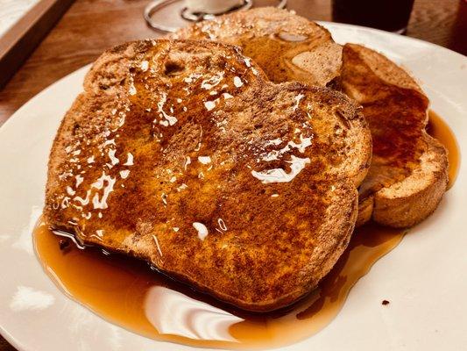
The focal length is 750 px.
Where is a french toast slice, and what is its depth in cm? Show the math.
Location: (209, 171)
Edge pixels: (60, 126), (357, 213)
Size in the image = √((357 - 60)² + (213 - 126)²) = 309 px
True size ≈ 11.5 cm
Depth = focal length · true size / size in the image = 750 · 11.5 / 309 = 27.9 cm
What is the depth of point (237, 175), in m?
0.27
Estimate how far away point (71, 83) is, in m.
0.35
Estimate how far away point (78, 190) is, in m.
0.29
